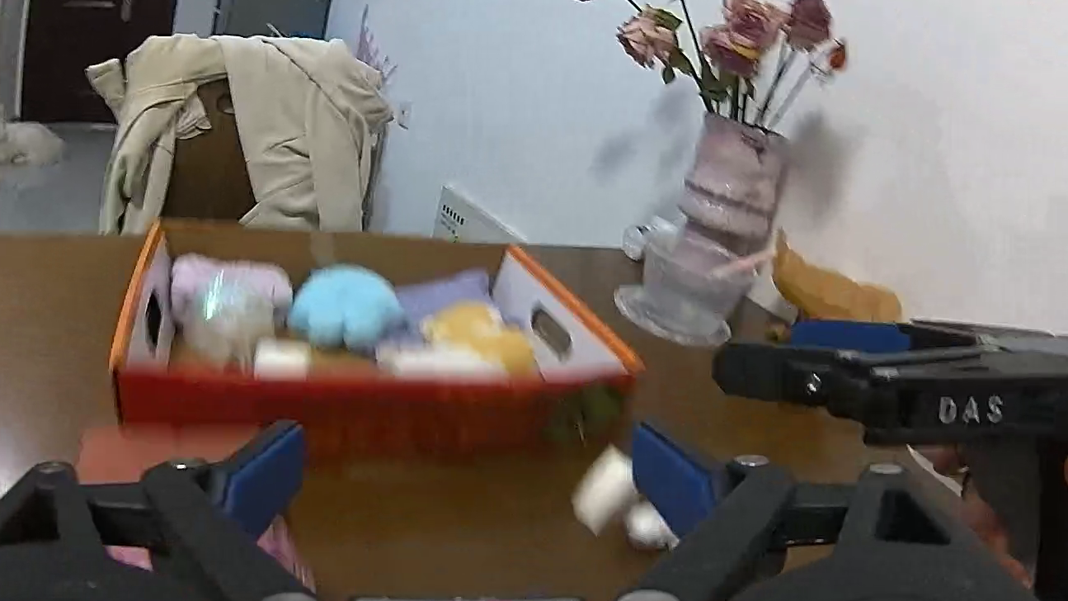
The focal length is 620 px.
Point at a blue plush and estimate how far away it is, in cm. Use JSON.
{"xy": [347, 306], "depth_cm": 47.2}
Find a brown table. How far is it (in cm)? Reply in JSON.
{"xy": [21, 298], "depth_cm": 42.1}
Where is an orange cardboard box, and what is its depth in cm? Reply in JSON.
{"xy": [359, 397], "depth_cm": 32.4}
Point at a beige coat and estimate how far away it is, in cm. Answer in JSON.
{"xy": [261, 133], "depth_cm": 108.1}
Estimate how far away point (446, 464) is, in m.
0.373
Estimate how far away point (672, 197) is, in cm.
99.2
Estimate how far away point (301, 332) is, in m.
0.474
